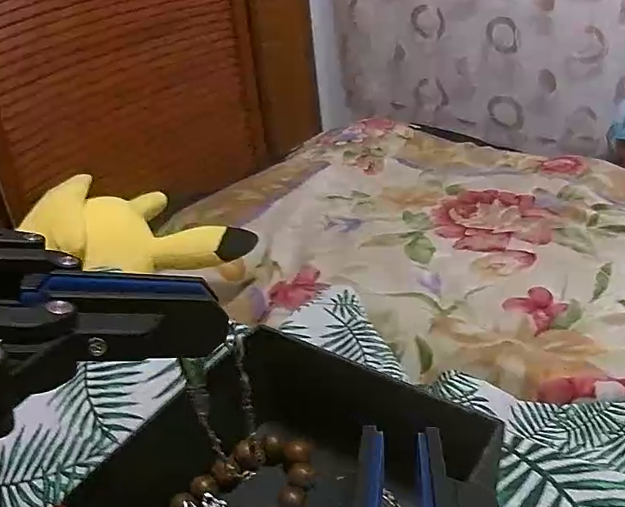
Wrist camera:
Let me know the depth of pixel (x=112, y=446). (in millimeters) That's 268 millimeters.
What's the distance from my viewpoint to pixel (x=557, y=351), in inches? Depth: 24.7 inches.
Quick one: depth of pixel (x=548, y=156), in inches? I'd say 48.1 inches.
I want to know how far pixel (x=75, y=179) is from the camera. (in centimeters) About 74.7 centimeters from the camera.
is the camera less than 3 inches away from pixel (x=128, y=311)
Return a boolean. false
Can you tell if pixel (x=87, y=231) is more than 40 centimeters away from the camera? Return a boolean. true
